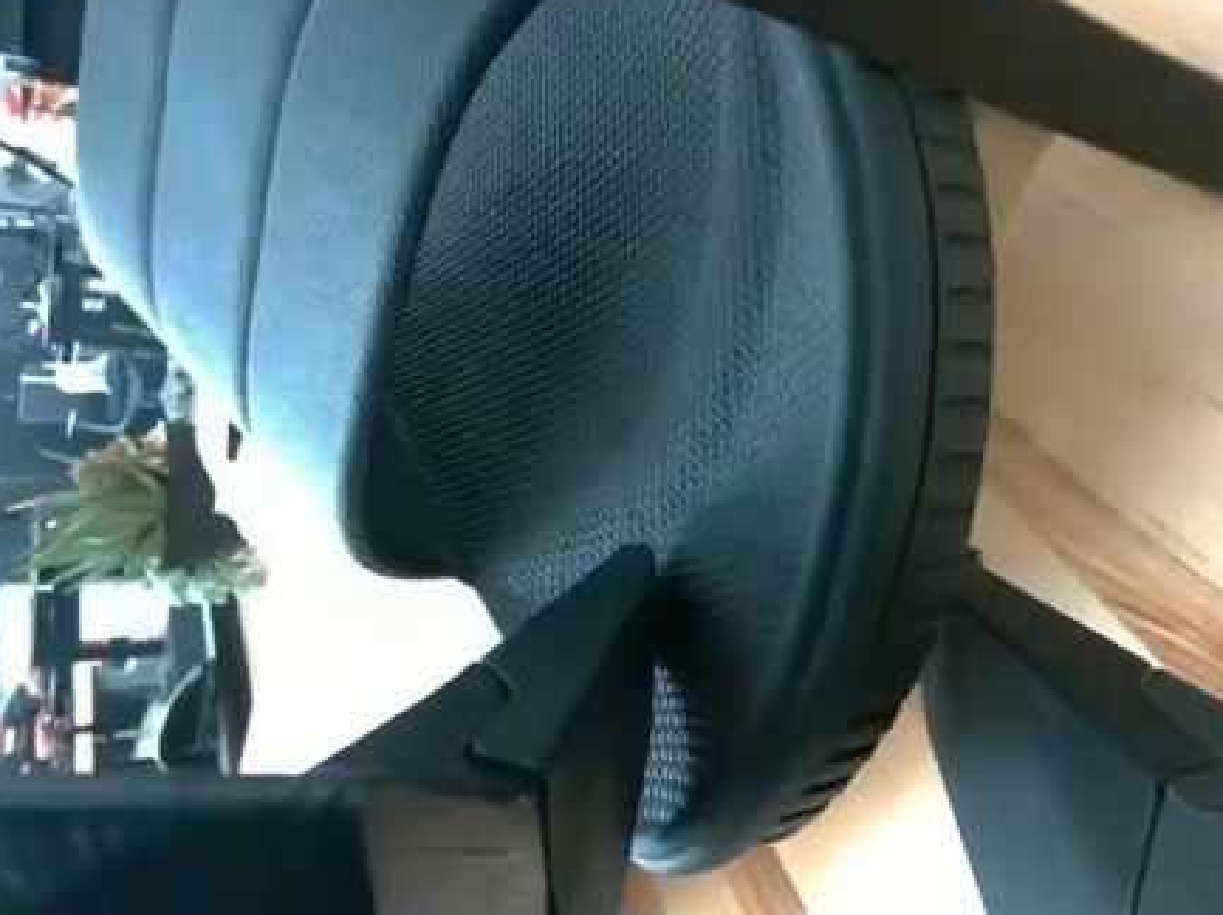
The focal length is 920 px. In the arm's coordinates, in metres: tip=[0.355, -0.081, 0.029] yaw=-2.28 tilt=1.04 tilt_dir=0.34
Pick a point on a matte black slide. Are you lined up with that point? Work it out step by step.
Matte black slide: pixel (631, 345)
Spot straight below the gripper: (802, 596)
Gap right in the picture: about -0.005 m
Gap up in the picture: about 0.029 m
Picture right, in the arm's axes = (cos(yaw), sin(yaw)) = (cos(-2.28), sin(-2.28)) = (-0.651, -0.759)
Picture up, in the arm's axes = (-sin(yaw), cos(yaw)) = (0.759, -0.651)
Move = gap right * picture right + gap up * picture up = -0.005 * (-0.651, -0.759) + 0.029 * (0.759, -0.651) = (0.025, -0.015) m
Goal = tip + move = (0.355, -0.081) + (0.025, -0.015) = (0.380, -0.096) m
Distance to move = sqrt(0.025^2 + (-0.015)^2) = 0.029 m
Lined up (within 0.02 m)? 0.029 >= 0.02, so no
